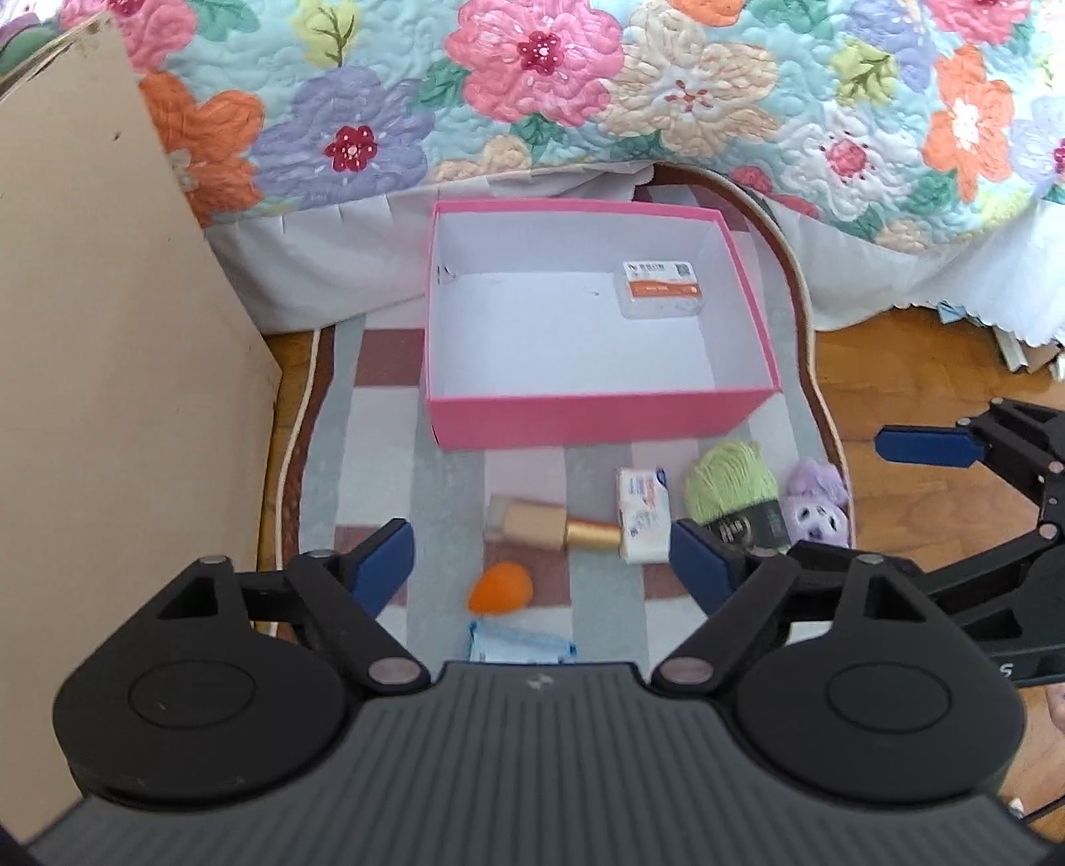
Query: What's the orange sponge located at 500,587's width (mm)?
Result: 49 millimeters
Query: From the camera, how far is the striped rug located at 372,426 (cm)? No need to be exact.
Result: 44 centimeters
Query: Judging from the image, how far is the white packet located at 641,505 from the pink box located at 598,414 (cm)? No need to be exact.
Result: 9 centimeters
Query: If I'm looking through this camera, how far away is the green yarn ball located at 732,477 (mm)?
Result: 369 millimeters
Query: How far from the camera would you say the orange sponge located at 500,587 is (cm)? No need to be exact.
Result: 36 centimeters
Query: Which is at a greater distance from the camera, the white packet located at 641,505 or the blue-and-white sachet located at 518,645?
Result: The white packet
